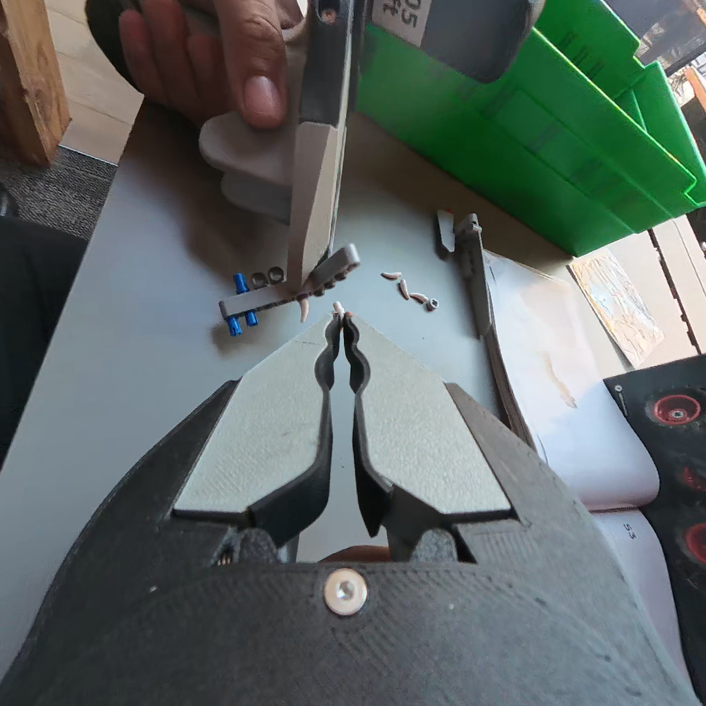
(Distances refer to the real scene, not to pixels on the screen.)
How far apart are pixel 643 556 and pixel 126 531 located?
1.020ft

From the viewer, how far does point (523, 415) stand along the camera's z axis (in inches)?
8.64

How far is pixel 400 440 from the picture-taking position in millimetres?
80

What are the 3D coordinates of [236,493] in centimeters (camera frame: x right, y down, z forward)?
(-2.2, 2.7, 6.7)

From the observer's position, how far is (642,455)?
260 millimetres

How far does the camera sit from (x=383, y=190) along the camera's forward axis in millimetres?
255

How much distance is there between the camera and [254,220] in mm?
193

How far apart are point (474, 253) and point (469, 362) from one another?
0.08 meters

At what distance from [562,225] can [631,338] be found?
137mm

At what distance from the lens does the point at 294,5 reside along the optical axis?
0.17 meters

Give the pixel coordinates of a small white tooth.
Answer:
(337,306)

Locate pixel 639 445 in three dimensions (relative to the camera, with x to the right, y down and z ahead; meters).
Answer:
(0.209, 0.068, 0.265)

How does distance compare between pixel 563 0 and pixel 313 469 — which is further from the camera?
pixel 563 0

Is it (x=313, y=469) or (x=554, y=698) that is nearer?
(x=554, y=698)

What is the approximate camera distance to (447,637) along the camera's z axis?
0.05m

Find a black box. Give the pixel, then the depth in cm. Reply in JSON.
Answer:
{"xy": [705, 475], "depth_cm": 23.8}

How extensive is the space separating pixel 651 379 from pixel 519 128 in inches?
8.30

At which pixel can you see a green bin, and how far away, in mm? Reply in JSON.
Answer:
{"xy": [537, 134], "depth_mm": 262}

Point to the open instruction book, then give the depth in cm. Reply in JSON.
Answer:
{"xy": [569, 420], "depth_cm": 24.2}

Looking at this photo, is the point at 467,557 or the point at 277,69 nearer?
the point at 467,557

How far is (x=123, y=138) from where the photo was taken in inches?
38.97

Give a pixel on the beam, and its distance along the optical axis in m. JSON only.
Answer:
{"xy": [257, 303], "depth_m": 0.152}
